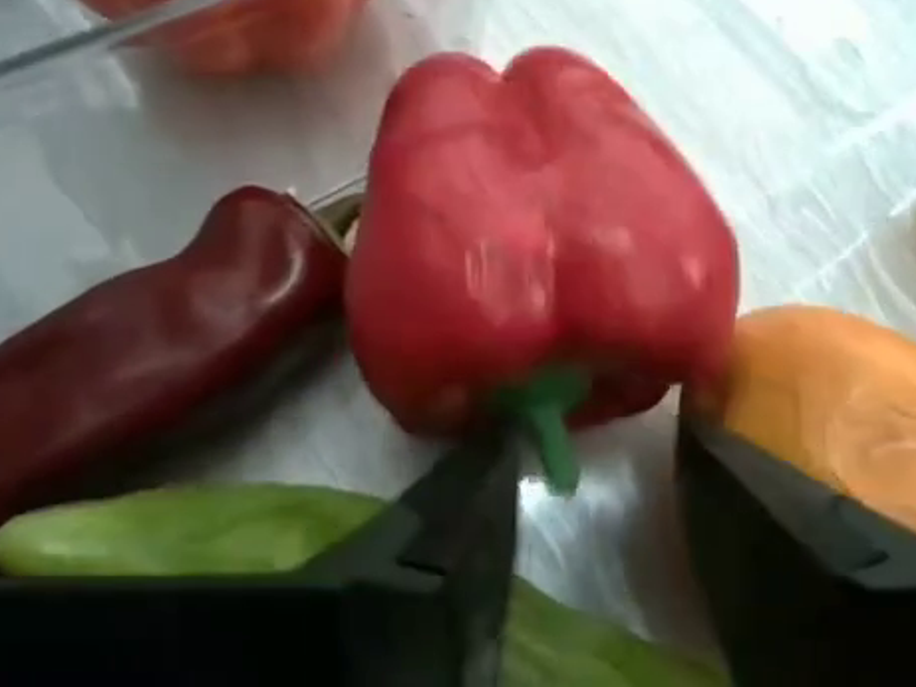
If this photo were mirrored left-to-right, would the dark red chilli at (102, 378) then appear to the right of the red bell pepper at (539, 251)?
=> Yes
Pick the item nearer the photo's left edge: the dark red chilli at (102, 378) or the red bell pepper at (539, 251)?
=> The dark red chilli
